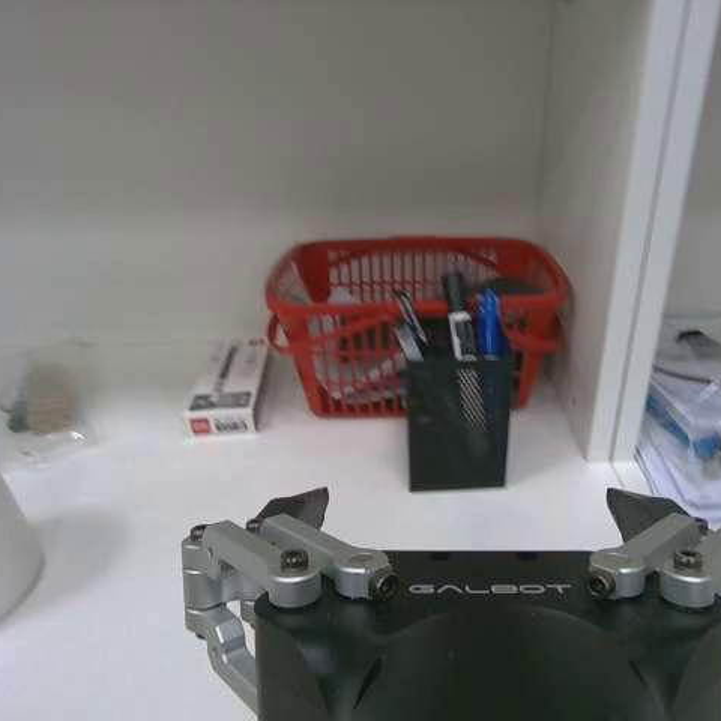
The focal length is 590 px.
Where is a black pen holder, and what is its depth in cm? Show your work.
Position in the image: (457, 418)
Edges: (407, 418), (509, 418)
Span in the image = 509 − 407 = 102 px
Actual span ≈ 7.0 cm
Distance = focal length × actual span / span in the image = 590 × 7.0 / 102 = 40.5 cm
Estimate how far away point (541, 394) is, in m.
0.554
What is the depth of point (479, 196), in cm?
59.5
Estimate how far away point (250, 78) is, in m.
0.532
